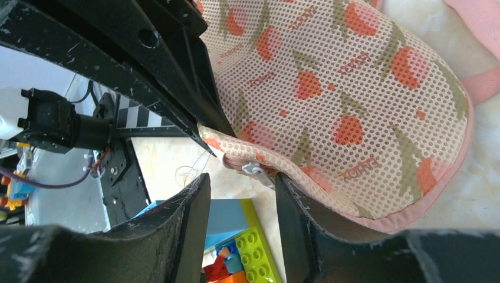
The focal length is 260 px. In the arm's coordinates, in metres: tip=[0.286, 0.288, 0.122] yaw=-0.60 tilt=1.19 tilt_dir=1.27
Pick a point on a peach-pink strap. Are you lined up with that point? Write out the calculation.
Peach-pink strap: pixel (478, 12)
Where the gripper would land, going straight down: (315, 186)
Offset right in the picture ≈ 0.130 m
Offset up in the picture ≈ 0.116 m
Picture right, in the arm's axes = (cos(yaw), sin(yaw)) = (cos(-0.60), sin(-0.60)) = (0.825, -0.565)
Picture up, in the arm's axes = (-sin(yaw), cos(yaw)) = (0.565, 0.825)
Move = offset right × picture right + offset up × picture up = 0.130 × (0.825, -0.565) + 0.116 × (0.565, 0.825) = (0.173, 0.022) m
Target = tip + move = (0.286, 0.288) + (0.173, 0.022) = (0.459, 0.310) m
Distance to move = √(0.173² + 0.022²) = 0.174 m
Lined up (within 0.02 m)? 0.174 ≥ 0.02, so no
